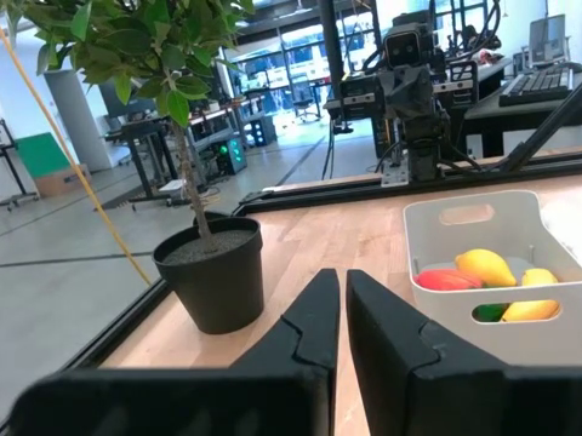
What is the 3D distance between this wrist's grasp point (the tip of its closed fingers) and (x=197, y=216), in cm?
35.1

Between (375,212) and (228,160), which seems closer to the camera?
(375,212)

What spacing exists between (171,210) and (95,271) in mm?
1251

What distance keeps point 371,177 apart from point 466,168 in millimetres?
188

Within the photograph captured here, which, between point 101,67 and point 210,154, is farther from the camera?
point 210,154

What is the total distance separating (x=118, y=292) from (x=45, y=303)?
543mm

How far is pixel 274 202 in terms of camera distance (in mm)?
805

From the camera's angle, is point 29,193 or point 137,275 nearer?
point 137,275

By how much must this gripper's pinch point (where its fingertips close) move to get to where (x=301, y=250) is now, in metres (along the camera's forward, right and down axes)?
(0.491, 0.001, 0.029)

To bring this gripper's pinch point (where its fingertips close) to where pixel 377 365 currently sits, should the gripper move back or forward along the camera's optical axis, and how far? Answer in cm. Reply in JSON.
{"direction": "back", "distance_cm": 3.4}

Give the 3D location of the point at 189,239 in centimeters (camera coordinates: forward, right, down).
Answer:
(47.6, -12.1, 2.6)

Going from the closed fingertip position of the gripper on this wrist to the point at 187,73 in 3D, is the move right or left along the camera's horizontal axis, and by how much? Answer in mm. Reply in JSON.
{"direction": "left", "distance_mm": 110}

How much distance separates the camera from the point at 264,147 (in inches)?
214.71

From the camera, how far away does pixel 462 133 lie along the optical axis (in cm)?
99.7

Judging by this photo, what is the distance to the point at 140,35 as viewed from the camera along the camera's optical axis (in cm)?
32.6

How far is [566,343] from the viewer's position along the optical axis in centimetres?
27.7

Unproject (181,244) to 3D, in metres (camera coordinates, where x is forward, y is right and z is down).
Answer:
(0.470, -0.129, 0.031)

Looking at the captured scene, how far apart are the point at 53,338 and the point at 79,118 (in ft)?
13.87

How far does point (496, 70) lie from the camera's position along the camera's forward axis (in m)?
1.13

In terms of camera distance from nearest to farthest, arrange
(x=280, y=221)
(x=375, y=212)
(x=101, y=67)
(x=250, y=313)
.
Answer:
(x=101, y=67)
(x=250, y=313)
(x=375, y=212)
(x=280, y=221)

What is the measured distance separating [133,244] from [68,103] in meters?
3.21

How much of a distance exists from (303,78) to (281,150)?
37.61 inches

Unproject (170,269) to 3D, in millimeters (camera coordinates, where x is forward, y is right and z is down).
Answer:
(393, -119, 51)

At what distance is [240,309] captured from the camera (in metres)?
0.42

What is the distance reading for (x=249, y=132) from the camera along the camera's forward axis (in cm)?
534.7

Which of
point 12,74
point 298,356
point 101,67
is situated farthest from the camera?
point 12,74

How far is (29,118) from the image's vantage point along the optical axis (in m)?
5.66
